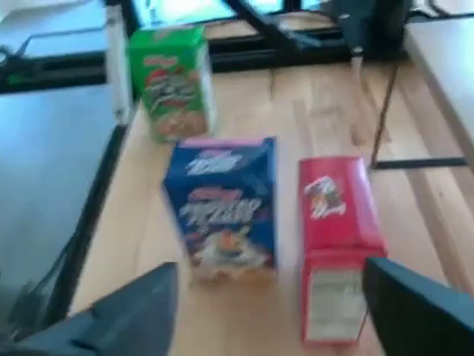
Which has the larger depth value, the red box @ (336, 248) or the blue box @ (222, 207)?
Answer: the blue box
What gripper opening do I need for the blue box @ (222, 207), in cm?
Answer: 7.2 centimeters
